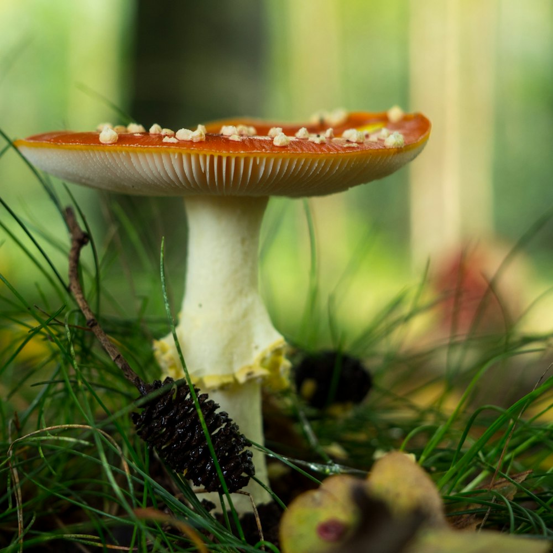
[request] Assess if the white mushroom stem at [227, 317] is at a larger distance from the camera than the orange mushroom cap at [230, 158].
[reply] Yes.
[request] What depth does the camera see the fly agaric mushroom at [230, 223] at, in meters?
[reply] Roughly 0.153 m.
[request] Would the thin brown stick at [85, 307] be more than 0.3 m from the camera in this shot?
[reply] No.
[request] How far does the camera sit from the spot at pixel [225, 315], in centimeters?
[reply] Roughly 15.5 cm.
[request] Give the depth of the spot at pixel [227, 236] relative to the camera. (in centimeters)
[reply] Roughly 15.4 cm.
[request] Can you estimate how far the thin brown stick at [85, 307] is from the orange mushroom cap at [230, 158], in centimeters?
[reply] Roughly 3.7 cm.
